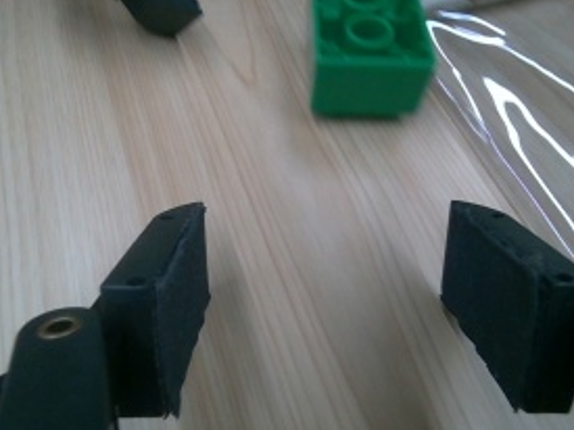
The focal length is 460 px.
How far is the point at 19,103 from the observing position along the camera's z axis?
0.135 metres

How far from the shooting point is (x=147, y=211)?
0.118 meters

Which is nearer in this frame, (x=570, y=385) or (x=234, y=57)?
(x=570, y=385)

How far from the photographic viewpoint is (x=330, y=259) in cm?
11.2

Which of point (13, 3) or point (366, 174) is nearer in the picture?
point (366, 174)

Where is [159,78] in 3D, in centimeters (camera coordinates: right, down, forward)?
(-4.0, -4.3, 14.2)

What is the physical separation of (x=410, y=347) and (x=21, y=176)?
4.29 inches

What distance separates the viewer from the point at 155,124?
132 millimetres

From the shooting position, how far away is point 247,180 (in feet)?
0.404

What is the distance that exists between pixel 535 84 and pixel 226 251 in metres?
0.111

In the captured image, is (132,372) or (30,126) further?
(30,126)

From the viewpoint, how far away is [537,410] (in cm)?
6.9

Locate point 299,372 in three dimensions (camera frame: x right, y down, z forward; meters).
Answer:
(0.003, 0.034, 0.099)

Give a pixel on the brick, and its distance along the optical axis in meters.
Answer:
[370, 40], 0.126 meters

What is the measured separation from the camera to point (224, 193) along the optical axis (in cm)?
12.1

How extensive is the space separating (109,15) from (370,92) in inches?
3.88

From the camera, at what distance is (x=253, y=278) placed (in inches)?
4.30
